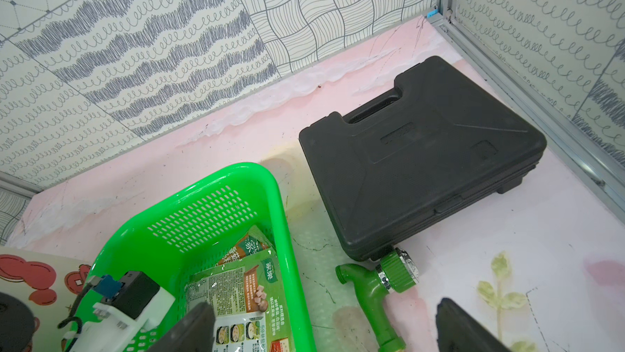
the green plastic tap at [393, 275] sideways distance from gripper: Right by 7.2cm
the black plastic tool case at [433, 146] left/right of gripper: Right
lateral correction for the green basket at [175, 240]: Left
the green basket at [175, 240] forward distance from tips along the tool axis: 20.9cm
depth at the green plastic tap at [393, 275]: 24.1cm
forward reach from the gripper tips to the black plastic tool case at [433, 146]: 19.1cm
